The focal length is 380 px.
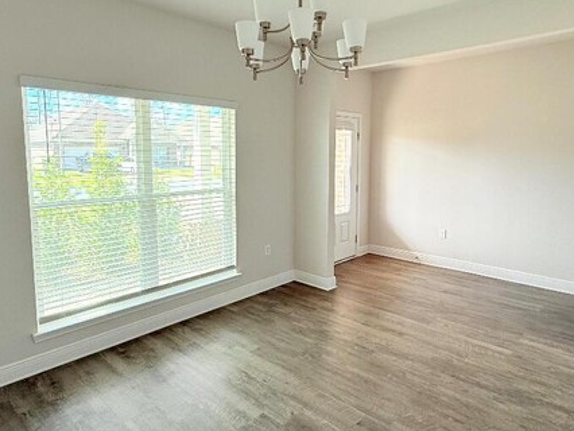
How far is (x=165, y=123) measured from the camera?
330 cm

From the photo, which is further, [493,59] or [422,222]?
[422,222]

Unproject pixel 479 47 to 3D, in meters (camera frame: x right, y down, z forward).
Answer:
(1.63, -1.43, 3.11)

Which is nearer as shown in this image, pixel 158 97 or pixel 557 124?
pixel 158 97

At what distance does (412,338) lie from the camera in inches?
131

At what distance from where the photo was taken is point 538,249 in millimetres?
4523

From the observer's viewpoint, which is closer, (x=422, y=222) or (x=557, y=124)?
(x=557, y=124)

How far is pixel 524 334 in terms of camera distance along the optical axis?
133 inches

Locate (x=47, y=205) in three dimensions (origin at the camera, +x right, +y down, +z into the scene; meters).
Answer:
(-1.70, -0.08, 2.72)

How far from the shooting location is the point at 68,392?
261 centimetres

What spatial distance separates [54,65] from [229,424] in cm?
264

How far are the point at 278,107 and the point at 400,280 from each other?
261 cm

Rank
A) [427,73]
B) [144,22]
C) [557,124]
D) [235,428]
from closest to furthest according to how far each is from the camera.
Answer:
[235,428] < [144,22] < [557,124] < [427,73]

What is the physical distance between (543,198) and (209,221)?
3831 mm

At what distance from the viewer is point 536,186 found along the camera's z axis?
14.6 ft

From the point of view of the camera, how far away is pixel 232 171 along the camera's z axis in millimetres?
3893

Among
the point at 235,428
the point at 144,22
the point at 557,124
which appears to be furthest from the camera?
the point at 557,124

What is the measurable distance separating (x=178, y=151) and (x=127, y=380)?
1.87 metres

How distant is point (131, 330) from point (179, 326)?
425 millimetres

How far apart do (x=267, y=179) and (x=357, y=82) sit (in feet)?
7.47

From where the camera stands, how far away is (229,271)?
408cm

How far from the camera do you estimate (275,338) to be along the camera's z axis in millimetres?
3335

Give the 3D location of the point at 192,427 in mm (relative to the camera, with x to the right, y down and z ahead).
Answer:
(-546, 1210, 2282)
